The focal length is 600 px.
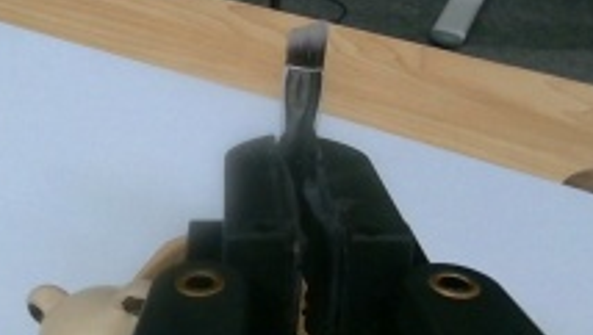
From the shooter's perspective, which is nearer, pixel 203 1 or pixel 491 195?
pixel 491 195

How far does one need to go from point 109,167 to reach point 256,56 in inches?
4.81

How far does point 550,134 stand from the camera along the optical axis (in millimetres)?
318

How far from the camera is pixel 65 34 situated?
1.195 ft

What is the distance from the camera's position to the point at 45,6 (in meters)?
0.383

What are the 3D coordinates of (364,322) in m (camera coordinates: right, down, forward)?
(0.009, 0.021, 0.081)

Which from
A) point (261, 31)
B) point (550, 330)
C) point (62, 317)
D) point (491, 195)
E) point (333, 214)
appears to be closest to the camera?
point (333, 214)

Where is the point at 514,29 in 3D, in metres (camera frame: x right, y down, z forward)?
(0.466, -0.301, 1.358)

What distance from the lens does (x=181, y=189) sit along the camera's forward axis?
26.2 centimetres

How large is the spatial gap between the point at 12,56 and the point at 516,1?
132.2 cm

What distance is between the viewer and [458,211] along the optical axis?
10.24 inches

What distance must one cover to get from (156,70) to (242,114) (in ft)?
0.191

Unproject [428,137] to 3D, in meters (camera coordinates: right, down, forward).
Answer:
(0.066, -0.016, 0.315)

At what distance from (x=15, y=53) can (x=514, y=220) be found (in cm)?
26.7

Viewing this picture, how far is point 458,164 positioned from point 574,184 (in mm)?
62

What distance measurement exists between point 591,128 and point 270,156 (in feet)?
0.879

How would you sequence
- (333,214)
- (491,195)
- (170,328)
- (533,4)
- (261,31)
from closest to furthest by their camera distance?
(170,328) → (333,214) → (491,195) → (261,31) → (533,4)

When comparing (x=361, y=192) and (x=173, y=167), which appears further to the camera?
(x=173, y=167)

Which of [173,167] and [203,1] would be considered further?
[203,1]

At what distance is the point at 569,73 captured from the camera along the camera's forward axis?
49.80 inches

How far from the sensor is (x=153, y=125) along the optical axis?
0.943 ft

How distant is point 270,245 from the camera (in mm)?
80

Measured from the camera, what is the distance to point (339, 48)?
14.11 inches
